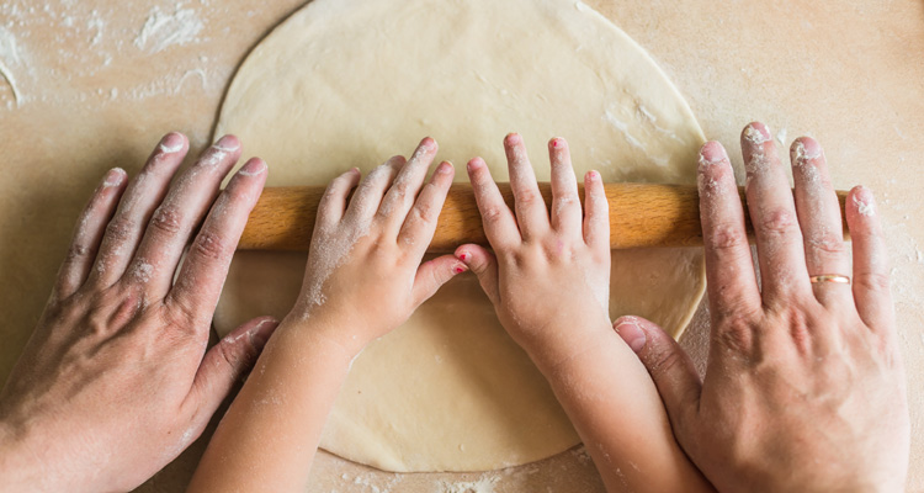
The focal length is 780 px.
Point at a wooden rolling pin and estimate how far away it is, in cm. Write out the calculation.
Pixel: (465, 218)
Opposite edges: (248, 223), (844, 199)
Apparent size = √((844 − 248)² + (223 − 199)²) = 596 px
Actual size ≈ 28.5 cm
Distance = focal length × actual size / apparent size = 780 × 28.5 / 596 = 37.3 cm
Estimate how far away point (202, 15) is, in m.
0.450
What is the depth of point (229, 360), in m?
0.381
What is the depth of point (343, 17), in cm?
42.1
